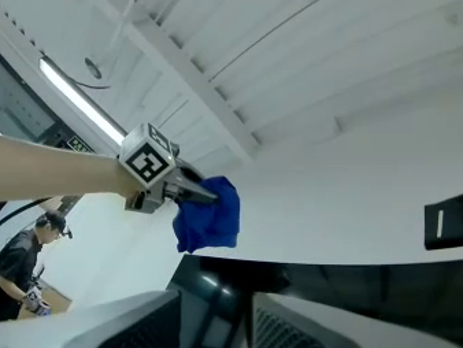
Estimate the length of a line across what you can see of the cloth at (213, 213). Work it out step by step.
Real span ≈ 13.5 cm
Edge pixels: (175, 219), (238, 210)
Apparent span = √((238 - 175)² + (219 - 210)²) = 64 px
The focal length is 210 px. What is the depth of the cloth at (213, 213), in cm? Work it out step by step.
Distance = focal length × real span / apparent span = 210 × 13.5 / 64 = 44.3 cm
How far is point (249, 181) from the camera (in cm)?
150.6
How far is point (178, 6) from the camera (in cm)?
105.5
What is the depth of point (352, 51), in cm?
87.8
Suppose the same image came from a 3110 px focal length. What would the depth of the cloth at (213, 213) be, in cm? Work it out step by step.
Distance = focal length × real span / apparent span = 3110 × 13.5 / 64 = 656.0 cm
